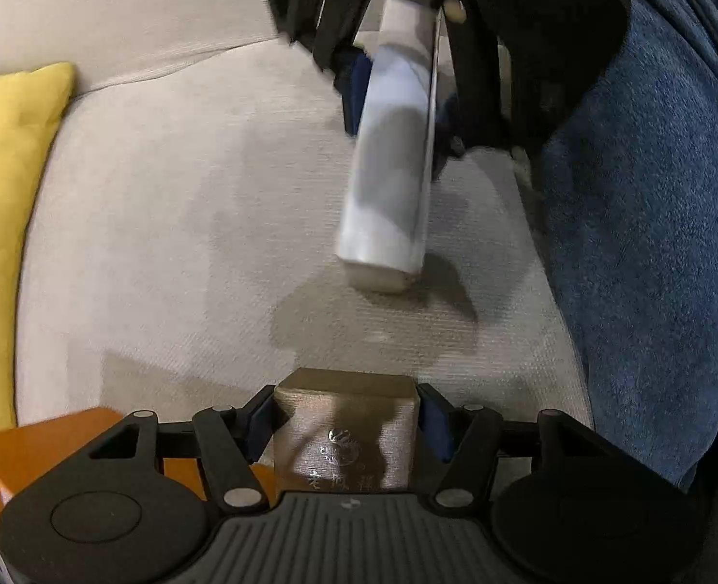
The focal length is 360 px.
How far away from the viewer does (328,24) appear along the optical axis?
0.380ft

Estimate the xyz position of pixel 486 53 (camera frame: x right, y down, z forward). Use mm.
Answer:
(40, -75, 91)

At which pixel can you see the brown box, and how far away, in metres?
(346, 443), 0.120 metres

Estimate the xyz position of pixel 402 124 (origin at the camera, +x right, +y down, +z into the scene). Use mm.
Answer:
(17, -66, 132)

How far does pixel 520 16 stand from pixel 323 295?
0.479 ft

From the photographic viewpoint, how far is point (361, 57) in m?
0.14

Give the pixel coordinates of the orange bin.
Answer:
(34, 448)

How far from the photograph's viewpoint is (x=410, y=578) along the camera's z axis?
4.0 cm

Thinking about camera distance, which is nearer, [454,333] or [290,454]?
[290,454]

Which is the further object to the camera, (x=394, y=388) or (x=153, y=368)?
(x=153, y=368)

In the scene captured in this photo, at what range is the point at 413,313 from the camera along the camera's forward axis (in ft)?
0.56

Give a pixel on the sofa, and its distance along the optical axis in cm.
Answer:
(179,225), 19.6 cm

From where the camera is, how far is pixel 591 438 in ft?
0.24

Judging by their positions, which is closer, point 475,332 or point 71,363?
point 475,332

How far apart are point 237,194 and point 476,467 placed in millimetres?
180

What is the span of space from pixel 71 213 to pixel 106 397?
0.15 metres

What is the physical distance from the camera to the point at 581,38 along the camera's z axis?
6.5 centimetres

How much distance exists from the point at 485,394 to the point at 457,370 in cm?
1.9

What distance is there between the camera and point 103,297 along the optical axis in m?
0.20

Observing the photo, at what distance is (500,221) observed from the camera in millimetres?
172
